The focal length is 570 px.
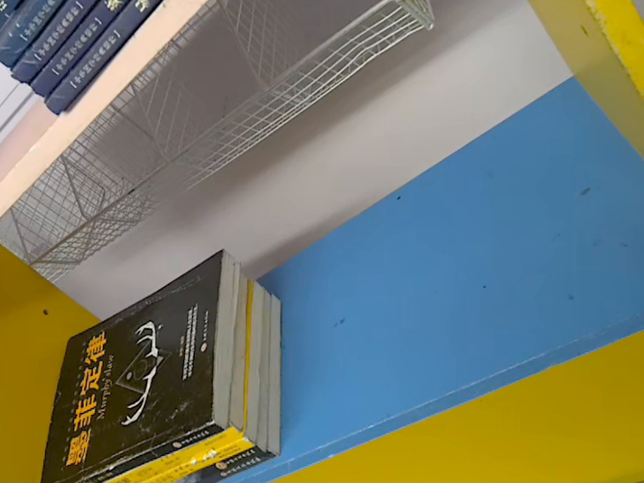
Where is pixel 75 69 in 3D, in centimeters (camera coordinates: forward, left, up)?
(22.5, 10.5, 6.9)

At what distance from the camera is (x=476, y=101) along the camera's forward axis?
1.960 feet

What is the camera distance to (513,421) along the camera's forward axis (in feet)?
1.592

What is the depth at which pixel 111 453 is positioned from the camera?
1.393 ft

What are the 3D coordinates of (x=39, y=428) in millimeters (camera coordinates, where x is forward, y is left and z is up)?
(484, 257, -160)

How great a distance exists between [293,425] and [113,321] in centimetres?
20.5

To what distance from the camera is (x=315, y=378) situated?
44.4 cm

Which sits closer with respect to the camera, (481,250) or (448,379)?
(448,379)

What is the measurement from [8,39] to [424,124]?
1.529 feet

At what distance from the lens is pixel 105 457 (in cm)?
42.9

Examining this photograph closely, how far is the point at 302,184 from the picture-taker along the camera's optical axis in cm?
67.5

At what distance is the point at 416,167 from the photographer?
0.653m

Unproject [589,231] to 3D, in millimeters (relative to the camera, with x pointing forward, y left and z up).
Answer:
(376, -150, 6)

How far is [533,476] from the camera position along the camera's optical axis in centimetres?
45.5

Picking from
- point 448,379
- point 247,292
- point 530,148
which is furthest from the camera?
point 247,292

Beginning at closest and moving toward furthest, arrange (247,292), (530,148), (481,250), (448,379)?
(448,379), (481,250), (530,148), (247,292)

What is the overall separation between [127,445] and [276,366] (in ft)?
0.425

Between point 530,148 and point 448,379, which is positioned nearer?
point 448,379

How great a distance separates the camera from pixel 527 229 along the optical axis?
1.337ft

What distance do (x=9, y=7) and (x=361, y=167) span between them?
481 mm

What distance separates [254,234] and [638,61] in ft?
1.748

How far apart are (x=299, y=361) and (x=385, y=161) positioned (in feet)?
0.867
